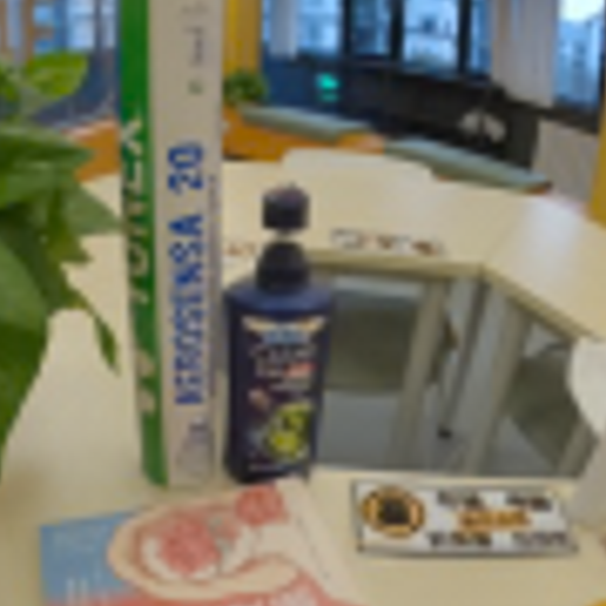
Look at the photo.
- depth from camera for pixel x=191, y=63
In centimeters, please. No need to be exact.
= 33
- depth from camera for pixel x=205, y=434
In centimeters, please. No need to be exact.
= 45
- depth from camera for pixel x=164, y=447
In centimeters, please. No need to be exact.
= 44
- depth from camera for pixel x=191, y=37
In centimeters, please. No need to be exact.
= 33
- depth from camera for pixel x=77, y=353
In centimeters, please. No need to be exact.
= 64
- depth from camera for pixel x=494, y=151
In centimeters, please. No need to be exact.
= 486
